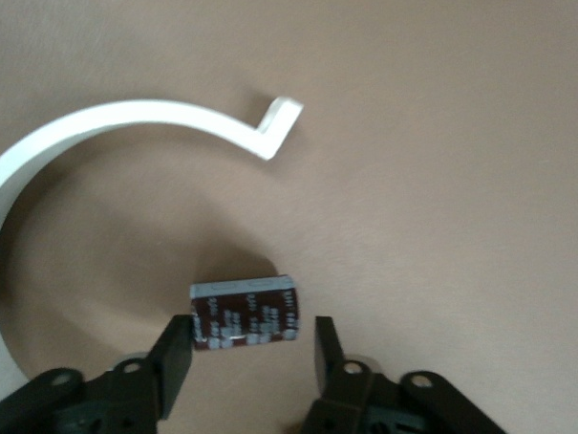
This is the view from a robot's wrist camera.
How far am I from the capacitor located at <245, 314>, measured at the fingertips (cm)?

2.7

